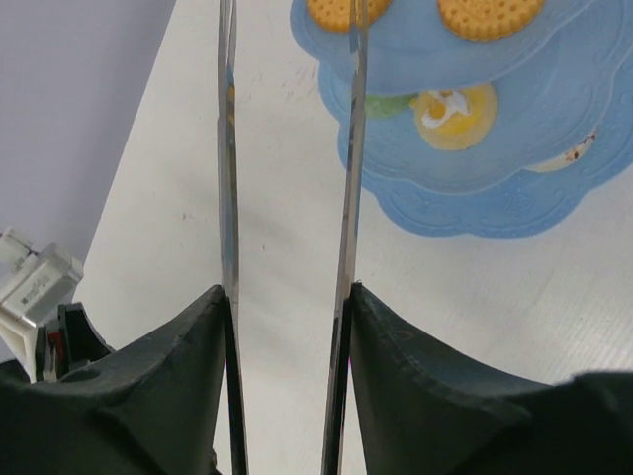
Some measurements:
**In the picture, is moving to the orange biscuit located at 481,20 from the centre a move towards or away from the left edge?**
away from

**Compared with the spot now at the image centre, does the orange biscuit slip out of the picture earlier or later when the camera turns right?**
later

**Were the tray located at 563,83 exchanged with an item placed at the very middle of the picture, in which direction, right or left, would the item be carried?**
right

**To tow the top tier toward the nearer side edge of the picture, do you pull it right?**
yes

